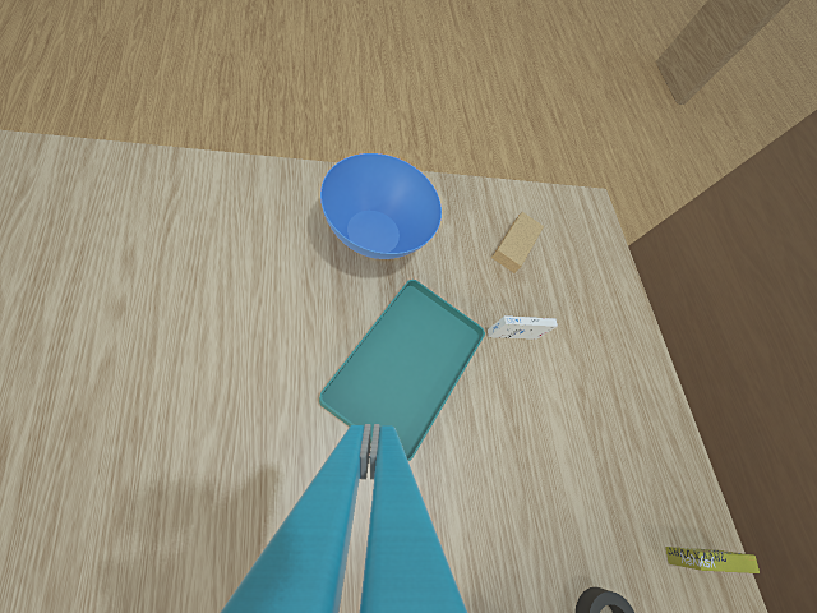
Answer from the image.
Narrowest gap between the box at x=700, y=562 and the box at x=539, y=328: 24.2 cm
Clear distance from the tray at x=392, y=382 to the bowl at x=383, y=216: 2.9 cm
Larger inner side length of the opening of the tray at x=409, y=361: 16.3 cm
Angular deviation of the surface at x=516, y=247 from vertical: 90 deg
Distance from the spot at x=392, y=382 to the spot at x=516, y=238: 24.2 cm
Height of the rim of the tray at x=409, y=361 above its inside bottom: 1.2 cm
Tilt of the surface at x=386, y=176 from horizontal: 62 deg
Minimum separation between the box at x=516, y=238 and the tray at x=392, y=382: 9.9 cm
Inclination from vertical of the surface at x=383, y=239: 90 deg
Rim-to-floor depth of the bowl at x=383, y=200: 5.7 cm
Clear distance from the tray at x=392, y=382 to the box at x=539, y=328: 1.1 cm
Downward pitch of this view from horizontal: 62 deg
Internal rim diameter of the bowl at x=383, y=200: 12.5 cm
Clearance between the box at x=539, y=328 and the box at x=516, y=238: 7.7 cm
